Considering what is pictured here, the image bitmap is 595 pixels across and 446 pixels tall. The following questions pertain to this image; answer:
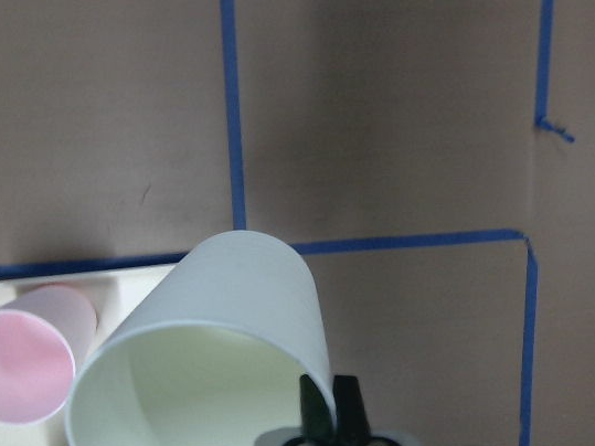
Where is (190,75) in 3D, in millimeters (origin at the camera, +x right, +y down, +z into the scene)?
(-83, -114, 395)

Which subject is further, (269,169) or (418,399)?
(418,399)

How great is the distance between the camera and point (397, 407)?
436mm

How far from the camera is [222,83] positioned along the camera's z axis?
1.304ft

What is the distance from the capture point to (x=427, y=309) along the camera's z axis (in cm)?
43.1

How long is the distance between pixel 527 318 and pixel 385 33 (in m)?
0.266

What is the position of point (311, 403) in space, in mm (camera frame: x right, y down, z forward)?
(4, 49, 139)

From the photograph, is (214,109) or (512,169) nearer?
(214,109)

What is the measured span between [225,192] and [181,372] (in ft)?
0.768

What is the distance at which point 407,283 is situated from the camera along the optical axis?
427 millimetres

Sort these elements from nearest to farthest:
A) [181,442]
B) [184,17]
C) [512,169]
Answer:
[181,442], [184,17], [512,169]

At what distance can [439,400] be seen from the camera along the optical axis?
1.441 ft

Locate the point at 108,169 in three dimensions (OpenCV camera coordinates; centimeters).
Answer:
(-14.6, -4.2, 39.7)

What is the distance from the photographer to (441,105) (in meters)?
0.415

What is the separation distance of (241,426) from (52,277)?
28.0 centimetres

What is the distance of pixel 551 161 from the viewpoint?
0.427 m

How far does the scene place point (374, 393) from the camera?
1.422 ft

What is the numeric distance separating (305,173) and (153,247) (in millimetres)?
134

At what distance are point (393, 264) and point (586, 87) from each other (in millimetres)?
217

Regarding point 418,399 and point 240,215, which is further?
point 418,399

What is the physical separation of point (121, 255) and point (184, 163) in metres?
0.088

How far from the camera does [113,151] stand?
0.396 metres

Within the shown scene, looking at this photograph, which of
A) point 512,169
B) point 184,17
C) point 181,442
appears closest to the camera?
point 181,442
